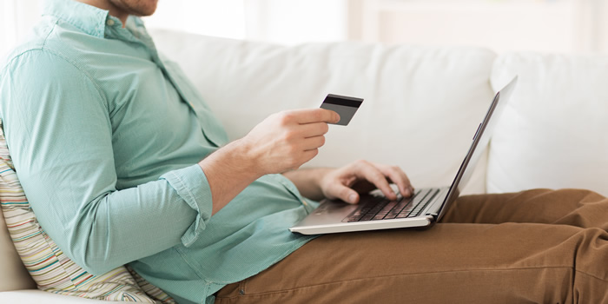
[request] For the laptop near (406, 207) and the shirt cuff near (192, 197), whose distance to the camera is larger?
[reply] laptop
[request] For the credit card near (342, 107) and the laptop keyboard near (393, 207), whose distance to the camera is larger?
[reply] laptop keyboard
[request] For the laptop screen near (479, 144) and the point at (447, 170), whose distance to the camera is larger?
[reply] point at (447, 170)
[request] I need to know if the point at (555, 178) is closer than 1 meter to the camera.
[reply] No.
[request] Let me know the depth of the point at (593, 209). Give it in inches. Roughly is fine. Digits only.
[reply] 63
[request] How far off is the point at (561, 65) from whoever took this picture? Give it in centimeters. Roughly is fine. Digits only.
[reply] 205
